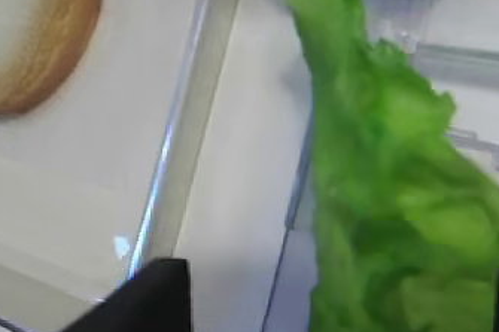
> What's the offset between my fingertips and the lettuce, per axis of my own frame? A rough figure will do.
12 millimeters to the right, 11 millimeters up and 3 millimeters forward
